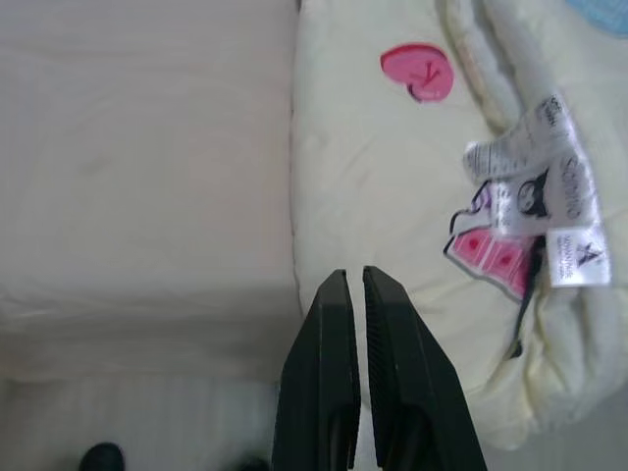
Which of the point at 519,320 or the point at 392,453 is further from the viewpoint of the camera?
the point at 519,320

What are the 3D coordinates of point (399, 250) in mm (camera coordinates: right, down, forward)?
(57, 16, 271)

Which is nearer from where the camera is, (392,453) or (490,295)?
(392,453)

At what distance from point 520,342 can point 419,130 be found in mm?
169

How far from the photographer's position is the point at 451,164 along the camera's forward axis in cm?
29.8

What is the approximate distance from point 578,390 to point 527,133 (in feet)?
0.562

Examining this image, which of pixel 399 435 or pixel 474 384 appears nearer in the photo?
pixel 399 435

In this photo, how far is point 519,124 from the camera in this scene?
29.3cm

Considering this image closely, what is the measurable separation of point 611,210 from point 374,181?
16.9 cm

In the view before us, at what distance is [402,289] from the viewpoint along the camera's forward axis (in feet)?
0.301

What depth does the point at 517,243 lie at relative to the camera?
0.909 ft

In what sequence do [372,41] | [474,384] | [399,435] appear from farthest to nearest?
1. [372,41]
2. [474,384]
3. [399,435]

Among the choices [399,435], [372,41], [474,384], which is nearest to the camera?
[399,435]

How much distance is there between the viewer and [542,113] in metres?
0.271

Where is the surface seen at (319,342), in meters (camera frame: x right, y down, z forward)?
(0.001, 0.022, 0.077)

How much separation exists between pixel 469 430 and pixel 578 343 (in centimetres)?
24.3

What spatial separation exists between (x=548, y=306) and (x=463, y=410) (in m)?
0.240

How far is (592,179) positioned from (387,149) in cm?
13.8

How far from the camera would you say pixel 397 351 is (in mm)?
75

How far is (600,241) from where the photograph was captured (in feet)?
0.877

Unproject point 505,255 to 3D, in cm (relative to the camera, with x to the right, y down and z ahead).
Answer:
(13.1, 1.9, 27.4)

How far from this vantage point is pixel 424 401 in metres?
0.067

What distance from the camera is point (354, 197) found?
28.5cm
